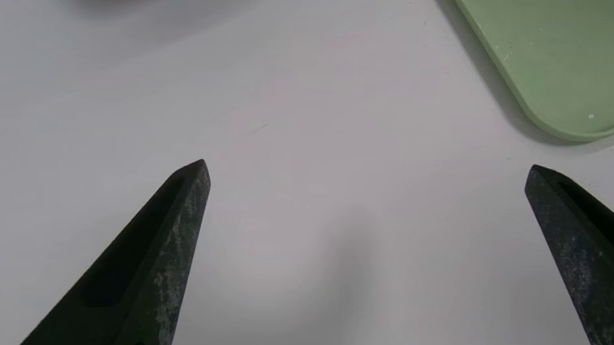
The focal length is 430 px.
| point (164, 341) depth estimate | 3.5 in |
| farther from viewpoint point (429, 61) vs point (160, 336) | point (429, 61) |
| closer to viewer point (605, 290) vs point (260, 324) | point (605, 290) |
